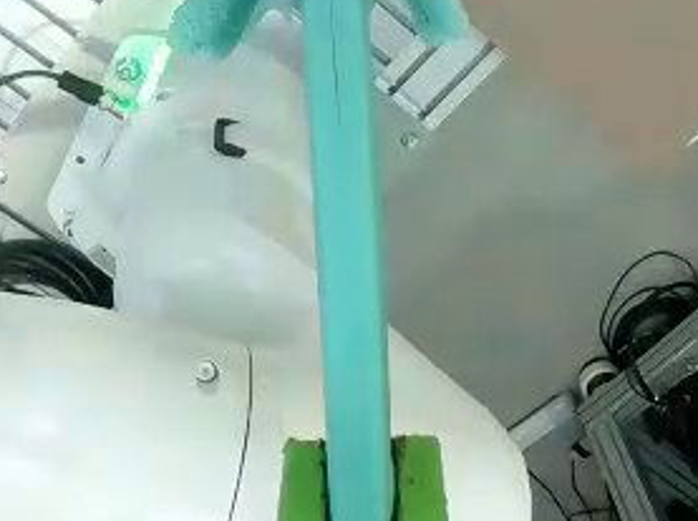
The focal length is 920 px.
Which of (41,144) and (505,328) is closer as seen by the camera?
(41,144)

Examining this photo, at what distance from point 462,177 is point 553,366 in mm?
398

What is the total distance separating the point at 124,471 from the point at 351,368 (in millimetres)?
176

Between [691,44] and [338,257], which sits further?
[691,44]

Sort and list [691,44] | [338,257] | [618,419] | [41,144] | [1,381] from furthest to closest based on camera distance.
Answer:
1. [618,419]
2. [41,144]
3. [691,44]
4. [1,381]
5. [338,257]

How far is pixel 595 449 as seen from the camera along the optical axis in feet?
4.68

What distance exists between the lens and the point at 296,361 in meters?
0.33

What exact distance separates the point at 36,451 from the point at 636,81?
0.36 metres

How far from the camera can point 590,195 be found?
1.32 m

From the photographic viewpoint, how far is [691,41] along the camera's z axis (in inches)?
18.20

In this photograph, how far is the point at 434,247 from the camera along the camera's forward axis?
135.5cm

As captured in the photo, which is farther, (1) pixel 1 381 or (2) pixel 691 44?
(2) pixel 691 44

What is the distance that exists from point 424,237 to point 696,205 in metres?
0.42

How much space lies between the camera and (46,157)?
0.60m

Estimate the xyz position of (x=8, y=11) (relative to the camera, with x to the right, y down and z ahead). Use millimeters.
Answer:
(-218, -160, 549)

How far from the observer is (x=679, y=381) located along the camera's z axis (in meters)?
1.36

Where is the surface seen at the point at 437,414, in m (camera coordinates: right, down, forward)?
(0.031, 0.054, 0.320)

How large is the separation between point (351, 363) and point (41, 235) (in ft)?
1.79

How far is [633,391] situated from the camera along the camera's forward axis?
1.42 metres

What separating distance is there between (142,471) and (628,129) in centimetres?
33.6

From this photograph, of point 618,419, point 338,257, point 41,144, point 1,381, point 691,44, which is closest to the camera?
point 338,257

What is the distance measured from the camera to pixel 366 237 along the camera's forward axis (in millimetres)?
121

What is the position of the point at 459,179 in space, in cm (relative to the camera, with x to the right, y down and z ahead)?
(15.8, -11.3, 129.4)
